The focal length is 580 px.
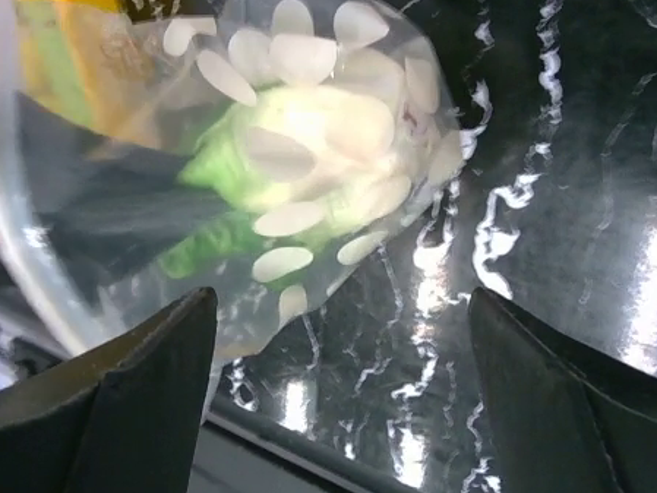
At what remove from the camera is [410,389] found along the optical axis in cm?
40.1

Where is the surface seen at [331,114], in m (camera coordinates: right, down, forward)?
(0.001, -0.056, 0.241)

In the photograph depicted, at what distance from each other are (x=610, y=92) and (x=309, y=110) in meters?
0.157

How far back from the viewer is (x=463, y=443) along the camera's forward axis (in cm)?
38.9

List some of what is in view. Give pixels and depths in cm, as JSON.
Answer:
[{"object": "bag", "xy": [313, 57], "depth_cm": 24.6}]

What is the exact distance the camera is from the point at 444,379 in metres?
0.383

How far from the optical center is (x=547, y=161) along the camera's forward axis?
0.308 meters

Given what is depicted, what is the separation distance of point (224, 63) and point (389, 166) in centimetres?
8.8

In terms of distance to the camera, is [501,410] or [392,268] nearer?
[501,410]

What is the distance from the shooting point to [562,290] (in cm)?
32.3

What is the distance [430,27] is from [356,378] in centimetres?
24.8

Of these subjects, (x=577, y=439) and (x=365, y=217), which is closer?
(x=577, y=439)

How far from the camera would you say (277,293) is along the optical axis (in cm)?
27.4

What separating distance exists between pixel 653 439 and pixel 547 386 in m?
0.031

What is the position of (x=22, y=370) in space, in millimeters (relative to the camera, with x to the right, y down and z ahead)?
(-360, 146, 688)

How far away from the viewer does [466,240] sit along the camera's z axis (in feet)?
1.141

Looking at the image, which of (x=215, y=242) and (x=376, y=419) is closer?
(x=215, y=242)

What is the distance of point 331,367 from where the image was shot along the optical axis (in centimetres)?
43.6
